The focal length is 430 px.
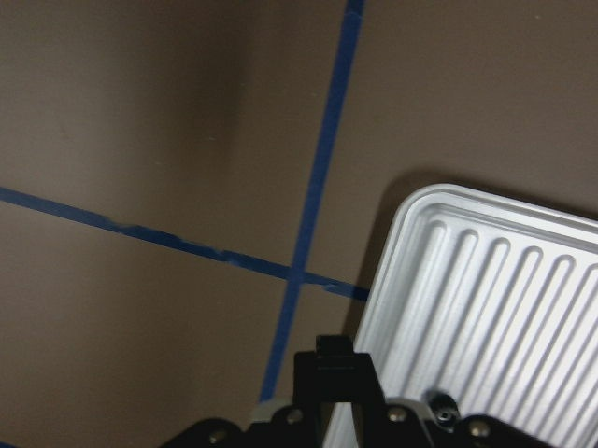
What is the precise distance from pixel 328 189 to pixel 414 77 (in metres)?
0.082

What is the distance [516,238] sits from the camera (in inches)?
10.56

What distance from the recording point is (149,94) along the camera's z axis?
0.876 feet

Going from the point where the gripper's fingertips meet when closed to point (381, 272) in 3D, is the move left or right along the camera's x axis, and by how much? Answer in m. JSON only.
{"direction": "right", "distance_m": 0.041}

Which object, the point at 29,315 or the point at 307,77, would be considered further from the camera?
the point at 29,315

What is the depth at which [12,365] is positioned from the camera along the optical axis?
0.349m

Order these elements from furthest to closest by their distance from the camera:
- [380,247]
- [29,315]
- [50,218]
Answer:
[29,315], [50,218], [380,247]

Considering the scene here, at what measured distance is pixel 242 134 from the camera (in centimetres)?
26.9

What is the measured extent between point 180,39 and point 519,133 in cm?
20.4

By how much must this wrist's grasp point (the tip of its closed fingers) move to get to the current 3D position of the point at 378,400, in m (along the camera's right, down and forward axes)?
(0.010, -0.008, -0.038)

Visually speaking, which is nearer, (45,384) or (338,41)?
(338,41)

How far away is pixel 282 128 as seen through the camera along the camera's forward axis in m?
0.265

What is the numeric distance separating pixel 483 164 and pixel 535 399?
17.4 centimetres

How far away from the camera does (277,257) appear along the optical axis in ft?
0.958

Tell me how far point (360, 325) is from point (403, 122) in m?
0.138

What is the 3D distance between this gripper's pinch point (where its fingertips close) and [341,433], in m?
0.196

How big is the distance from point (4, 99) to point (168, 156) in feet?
0.370

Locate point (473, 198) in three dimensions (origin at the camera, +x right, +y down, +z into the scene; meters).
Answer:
(0.103, -0.015, 0.260)

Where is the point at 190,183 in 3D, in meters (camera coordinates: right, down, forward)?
(-0.072, -0.026, 0.283)

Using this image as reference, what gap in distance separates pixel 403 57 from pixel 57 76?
8.29 inches

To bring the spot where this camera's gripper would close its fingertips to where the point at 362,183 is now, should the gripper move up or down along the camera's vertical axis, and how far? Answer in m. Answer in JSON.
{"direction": "up", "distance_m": 0.083}

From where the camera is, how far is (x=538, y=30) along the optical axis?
0.233m

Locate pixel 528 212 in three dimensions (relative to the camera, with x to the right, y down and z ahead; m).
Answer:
(0.136, -0.007, 0.261)

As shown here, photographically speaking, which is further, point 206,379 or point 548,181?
point 206,379

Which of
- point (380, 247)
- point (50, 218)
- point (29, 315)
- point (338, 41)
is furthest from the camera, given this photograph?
point (29, 315)

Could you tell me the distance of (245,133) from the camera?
0.880 feet

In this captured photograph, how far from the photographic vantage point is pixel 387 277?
0.282 m
